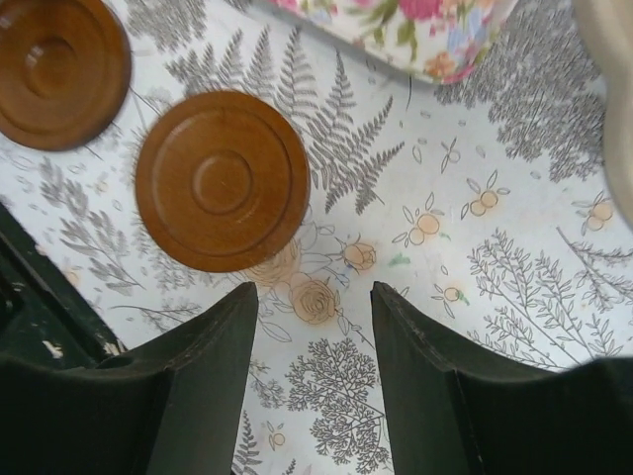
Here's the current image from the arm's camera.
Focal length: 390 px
Could you estimate how far the floral tray near (433, 40) is from the fingertips of the gripper (millimeters)? roughly 168 mm
